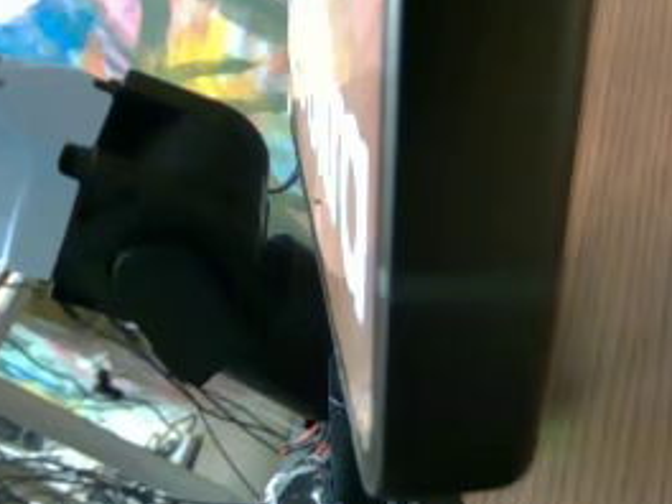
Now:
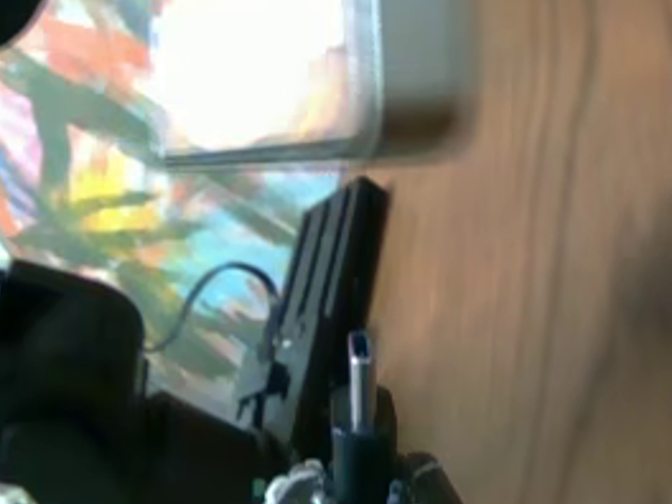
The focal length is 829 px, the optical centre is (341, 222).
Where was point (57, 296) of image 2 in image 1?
[177, 113]
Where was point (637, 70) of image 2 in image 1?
out of view
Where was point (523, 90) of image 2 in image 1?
out of view
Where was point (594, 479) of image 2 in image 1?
out of view
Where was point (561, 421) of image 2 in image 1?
out of view
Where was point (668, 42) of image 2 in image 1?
out of view
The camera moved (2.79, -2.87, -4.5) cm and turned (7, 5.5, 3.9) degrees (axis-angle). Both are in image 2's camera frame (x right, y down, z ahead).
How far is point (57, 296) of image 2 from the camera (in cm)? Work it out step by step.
In image 1: (177, 113)
Lens distortion: small
Without the rotation = (177, 113) rotated by (-7, -5.5, -3.9) degrees = (90, 228)
Disparity in y = 228 - 296 = -68 px
Pixels from centre = 228 - 222 = 6 px
Depth = (focal length * move down - pixels from centre * move ahead) / disparity = (829 * (-2.87) - 6 * (-4.5)) / (-68) = (-2379.23 - (-27)) / (-68) = -2352.23 / (-68) = 34.6 cm
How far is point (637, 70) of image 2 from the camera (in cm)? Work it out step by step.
In image 1: out of view, so can't triangulate
Estimated depth: about 37.4 cm
